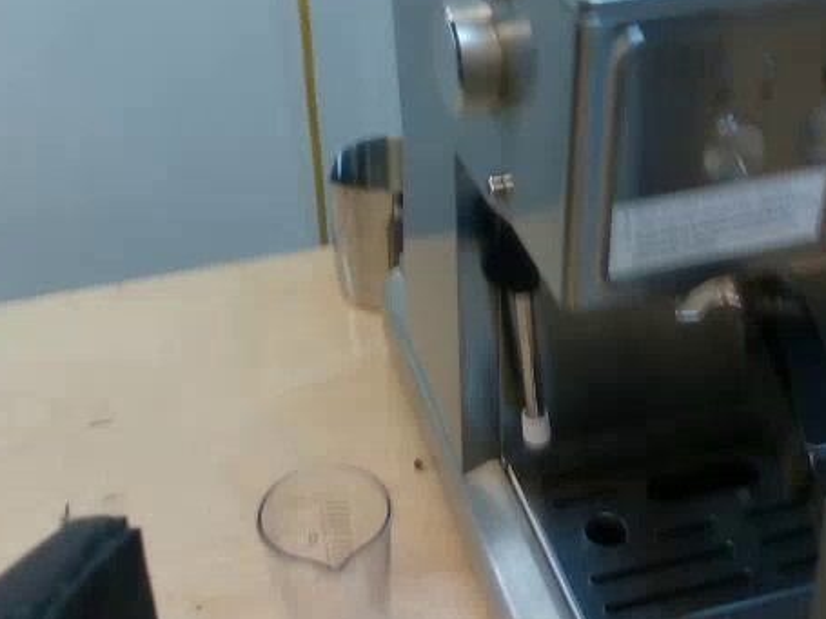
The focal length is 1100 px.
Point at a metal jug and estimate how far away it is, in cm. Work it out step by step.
Location: (362, 211)
Endpoints: (365, 138), (365, 307)
Apparent size = 307 - 138 = 169 px
True size: about 10.7 cm
Distance = focal length * true size / apparent size = 1100 * 10.7 / 169 = 69.6 cm
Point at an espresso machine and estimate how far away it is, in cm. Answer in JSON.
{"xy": [679, 329], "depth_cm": 49.3}
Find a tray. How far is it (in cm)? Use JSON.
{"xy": [716, 547], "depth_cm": 47.3}
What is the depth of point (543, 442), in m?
0.492
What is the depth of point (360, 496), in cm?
43.8
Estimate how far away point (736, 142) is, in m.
0.309
